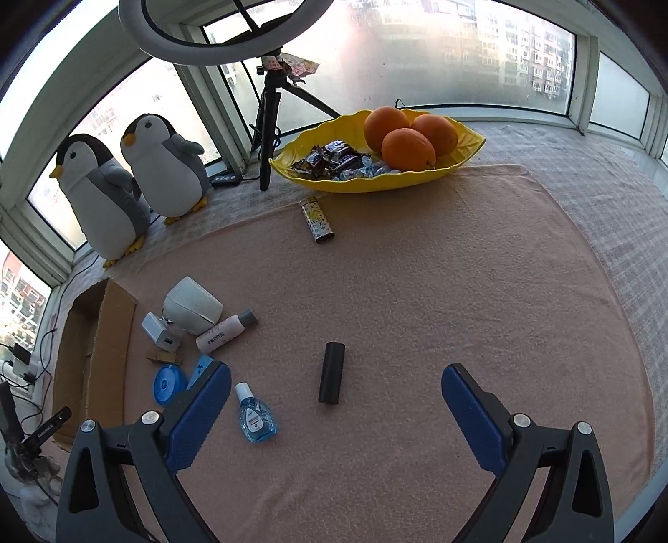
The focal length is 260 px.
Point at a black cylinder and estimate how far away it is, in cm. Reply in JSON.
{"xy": [332, 373], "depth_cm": 20.2}
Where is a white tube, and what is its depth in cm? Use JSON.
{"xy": [226, 331], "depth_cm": 23.9}
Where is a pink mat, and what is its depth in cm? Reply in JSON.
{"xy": [418, 272], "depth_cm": 24.8}
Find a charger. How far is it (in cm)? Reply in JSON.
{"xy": [157, 331], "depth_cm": 23.8}
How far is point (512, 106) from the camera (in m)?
0.387
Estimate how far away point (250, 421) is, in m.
0.189
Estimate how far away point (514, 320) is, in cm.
20.0
